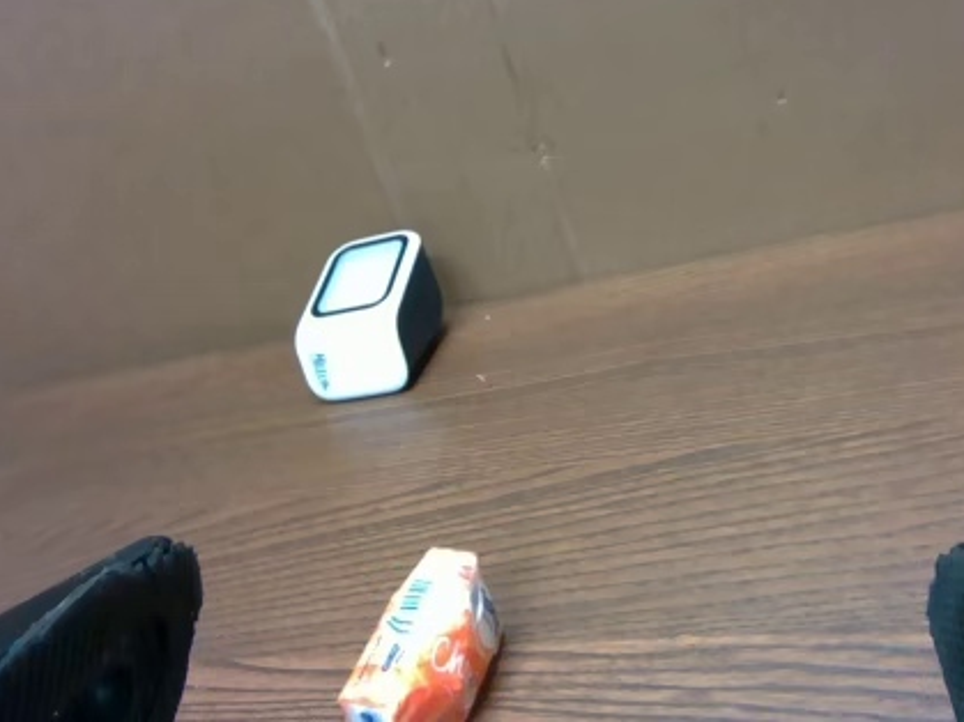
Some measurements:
Find the depth of the orange packet.
(A) 12.8 centimeters
(B) 27.9 centimeters
Answer:
B
Set the gripper width for the white barcode scanner: how wide is it?
(A) 25.1 centimeters
(B) 53.1 centimeters
(C) 11.9 centimeters
(D) 112.3 centimeters
Answer:
C
Find the depth of the white barcode scanner.
(A) 55.5 centimeters
(B) 35.8 centimeters
Answer:
A
